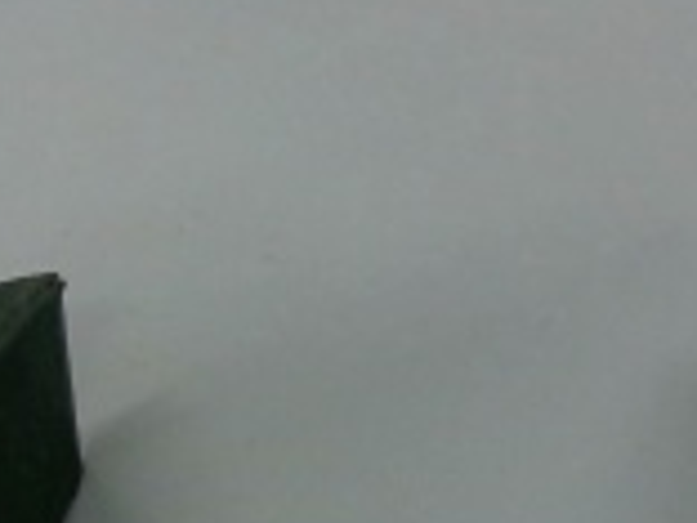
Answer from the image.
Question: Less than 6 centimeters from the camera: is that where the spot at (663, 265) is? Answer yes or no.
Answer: No

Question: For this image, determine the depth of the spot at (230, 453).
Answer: About 10.3 centimeters

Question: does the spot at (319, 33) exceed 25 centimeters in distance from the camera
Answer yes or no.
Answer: No

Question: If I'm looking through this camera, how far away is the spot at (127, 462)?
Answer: About 10.3 centimeters

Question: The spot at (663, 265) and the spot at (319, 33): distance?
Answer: About 6.4 centimeters

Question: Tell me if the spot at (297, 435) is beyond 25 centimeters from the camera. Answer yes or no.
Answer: No

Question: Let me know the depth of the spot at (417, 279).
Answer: About 11.8 centimeters

